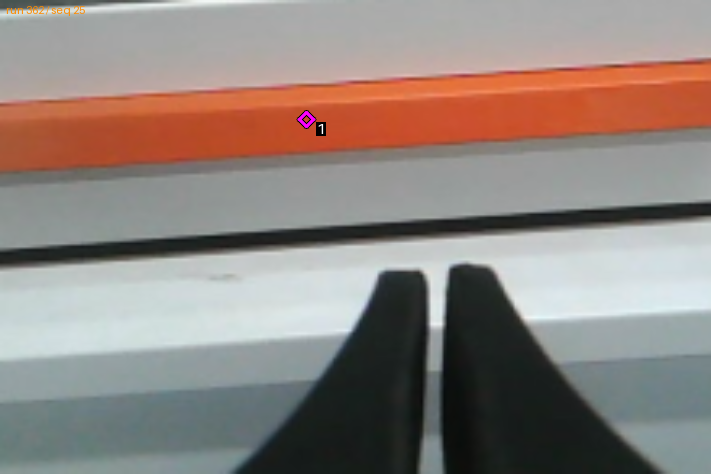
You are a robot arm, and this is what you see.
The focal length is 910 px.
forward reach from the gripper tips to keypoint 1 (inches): 9.4
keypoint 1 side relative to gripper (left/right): left
